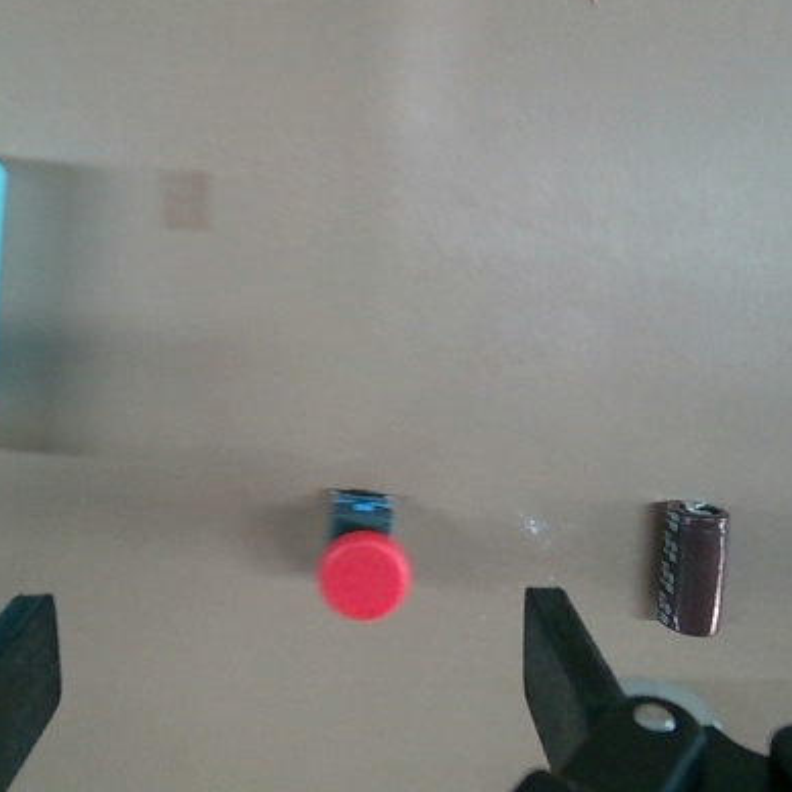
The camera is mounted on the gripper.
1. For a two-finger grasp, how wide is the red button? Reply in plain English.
The red button is roughly 39 mm across.
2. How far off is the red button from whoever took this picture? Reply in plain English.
Measured from the camera, the red button is 332 mm away.
